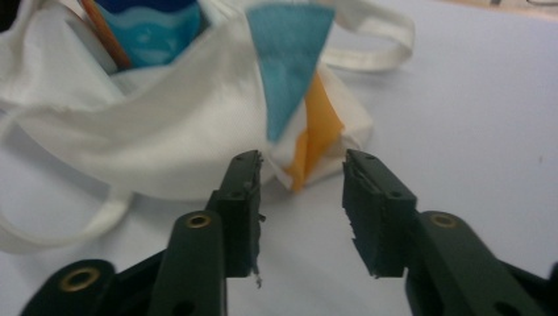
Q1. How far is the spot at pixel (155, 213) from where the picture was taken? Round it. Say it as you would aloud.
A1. Seven inches.

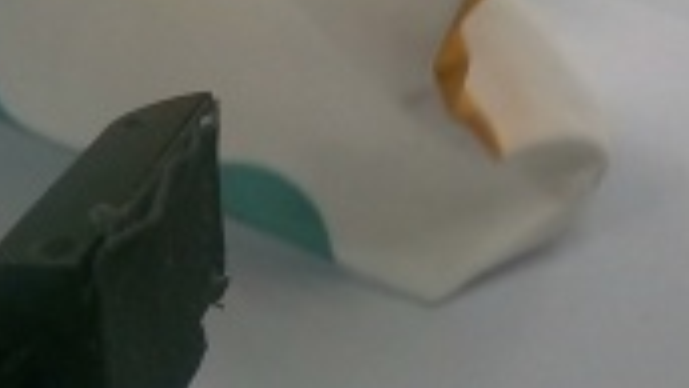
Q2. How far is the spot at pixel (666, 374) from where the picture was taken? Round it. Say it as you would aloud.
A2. Eight inches.

